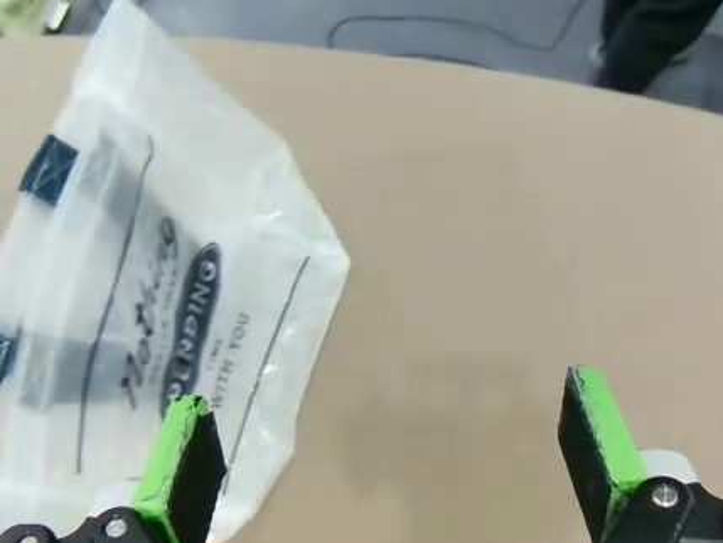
[request] Could you check which is nearer to the camera, point (x=548, y=454) or the bag located at (x=137, y=292)?
[reply] the bag located at (x=137, y=292)
[request] Taking depth into account, what's the distance between point (x=663, y=304) and the bag located at (x=137, y=292)?
[reply] 42.6 centimetres
[request] What distance is point (x=186, y=440) from the camera at?
[reply] 11.6 centimetres
